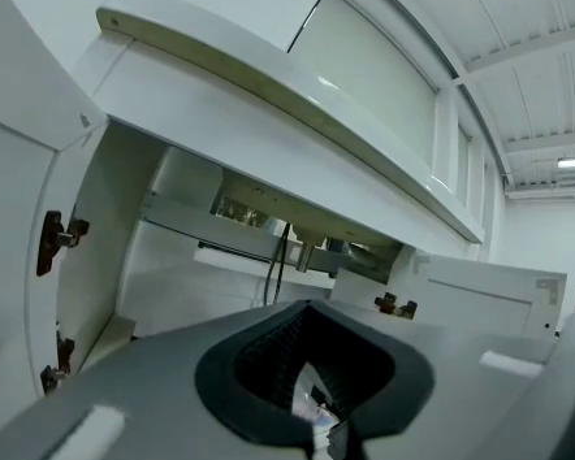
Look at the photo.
Operator: From where this photo was taken, how far away is pixel <432, 235>? Use millimetres.
Robot: 380 millimetres
Operator: From where this photo was taken, how far away is pixel <284, 46>? Use millimetres.
Robot: 647 millimetres
Operator: From where this photo was taken, how far away is pixel <263, 233>? Use millimetres.
Robot: 664 millimetres
Operator: From where this photo was taken, how far away is pixel <432, 304>? Use millimetres.
Robot: 306 millimetres
Operator: From where this photo was taken, how far away is pixel <203, 233>? Use millimetres.
Robot: 593 millimetres
Operator: From where this photo was taken, how far away is pixel <273, 186>? Use millimetres.
Robot: 226 millimetres
